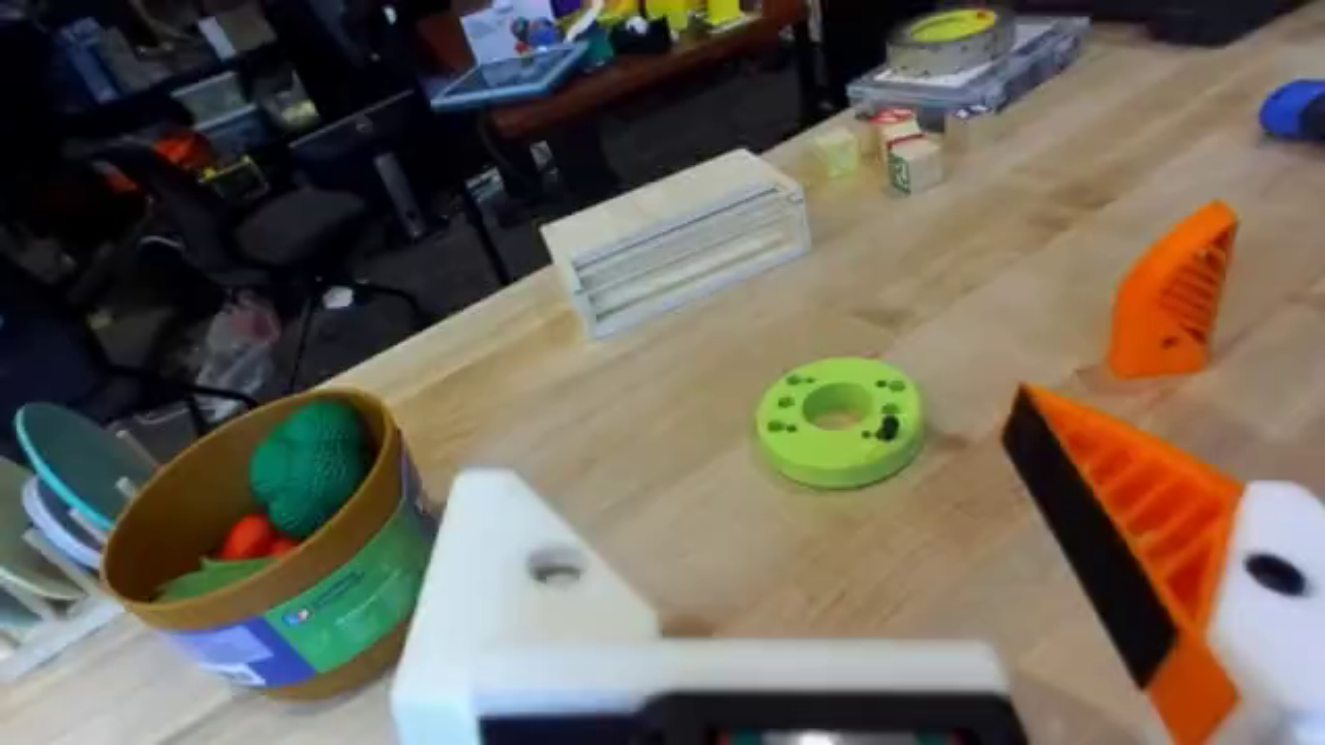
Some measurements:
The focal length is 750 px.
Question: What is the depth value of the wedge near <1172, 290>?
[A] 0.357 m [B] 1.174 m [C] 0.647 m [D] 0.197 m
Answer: [A] 0.357 m

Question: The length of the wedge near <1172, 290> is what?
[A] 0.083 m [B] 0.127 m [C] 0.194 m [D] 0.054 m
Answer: [A] 0.083 m

